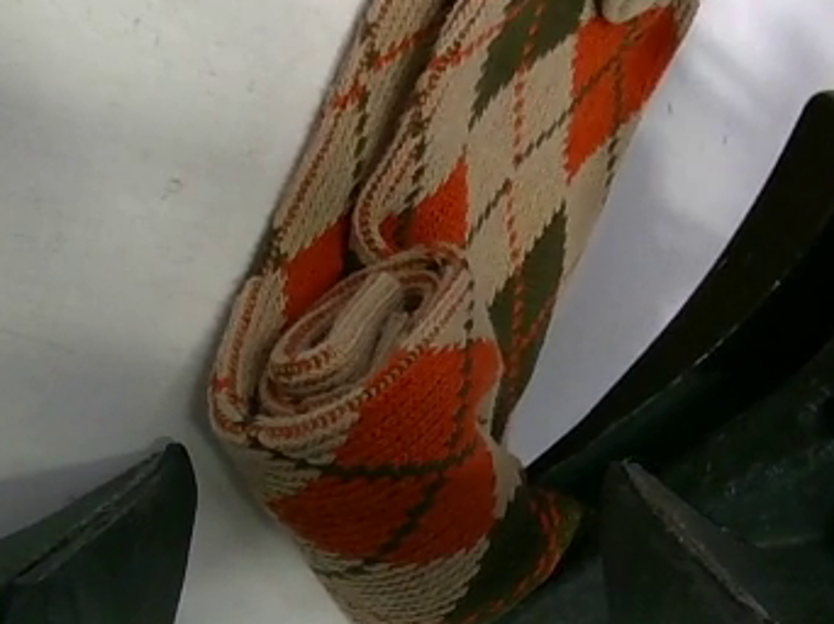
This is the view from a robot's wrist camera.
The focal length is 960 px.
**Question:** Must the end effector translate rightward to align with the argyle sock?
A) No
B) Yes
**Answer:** B

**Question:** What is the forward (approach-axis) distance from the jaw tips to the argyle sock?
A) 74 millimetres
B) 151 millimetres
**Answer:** A

